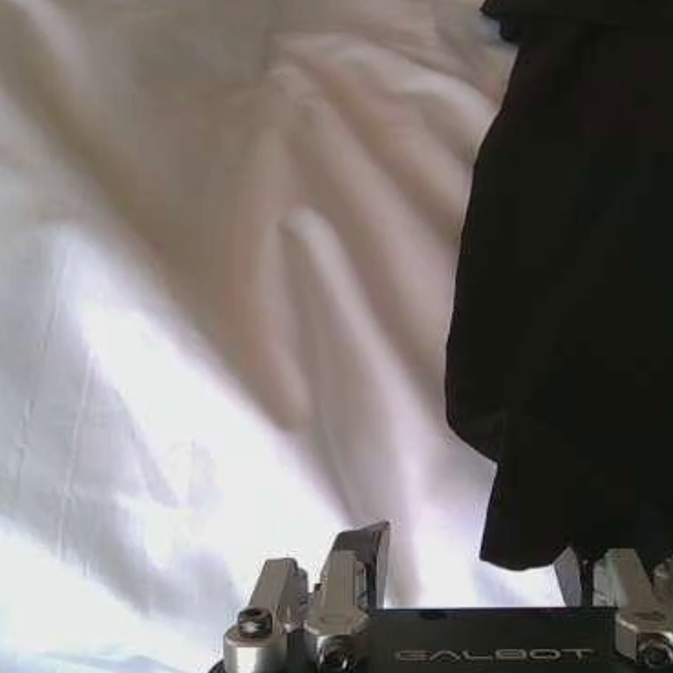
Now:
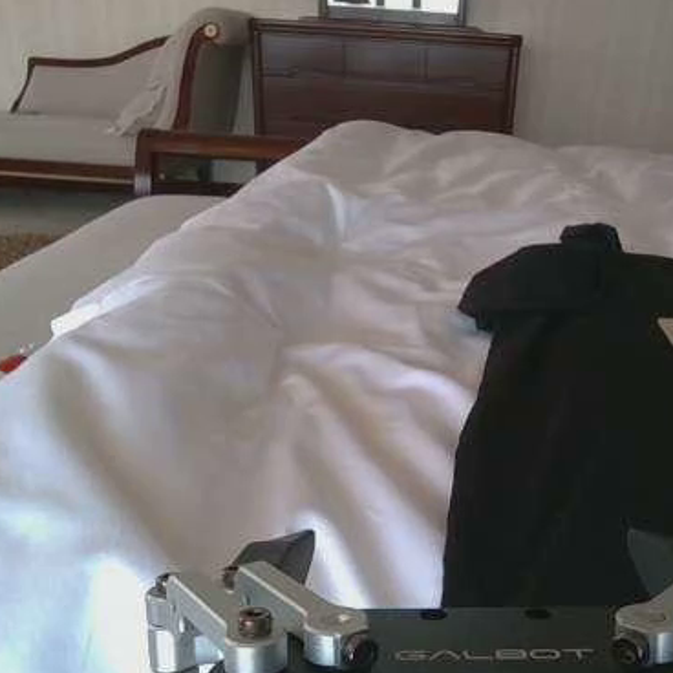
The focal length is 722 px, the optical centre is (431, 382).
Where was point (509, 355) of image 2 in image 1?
[536, 72]
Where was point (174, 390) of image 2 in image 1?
[144, 53]
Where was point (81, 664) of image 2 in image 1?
[42, 344]
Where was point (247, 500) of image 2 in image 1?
[233, 190]
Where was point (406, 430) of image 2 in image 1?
[418, 137]
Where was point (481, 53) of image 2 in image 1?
out of view
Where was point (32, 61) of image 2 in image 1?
out of view
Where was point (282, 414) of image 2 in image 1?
[273, 103]
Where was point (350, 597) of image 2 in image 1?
[350, 305]
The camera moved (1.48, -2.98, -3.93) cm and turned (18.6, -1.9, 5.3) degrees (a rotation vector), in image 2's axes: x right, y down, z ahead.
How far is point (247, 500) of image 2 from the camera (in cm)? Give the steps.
Same point in image 1: (233, 190)
Lens distortion: small
With the camera's turn undone = (233, 190) rotated by (-18.6, 1.9, -5.3) degrees = (258, 446)
Shift in y = 446 − 500 = -54 px
Pixels from centre = 446 − 382 = 64 px
Depth = (focal length × move down − pixels from centre × move ahead) ÷ shift = (722 × (-2.98) − 64 × (-3.93)) ÷ (-54) = (-2151.56 − (-251.52)) ÷ (-54) = -1900.04 ÷ (-54) = 35.2 cm
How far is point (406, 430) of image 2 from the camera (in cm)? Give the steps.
Same point in image 1: (418, 137)
Lens distortion: small
With the camera's turn undone = (418, 137) rotated by (-18.6, 1.9, -5.3) degrees = (431, 381)
Shift in y = 381 − 430 = -49 px
Pixels from centre = 381 − 382 = -1 px
Depth = (focal length × move down − pixels from centre × move ahead) ÷ shift = (722 × (-2.98) − (-1) × (-3.93)) ÷ (-49) = (-2151.56 − 3.93) ÷ (-49) = -2155.49 ÷ (-49) = 44.0 cm
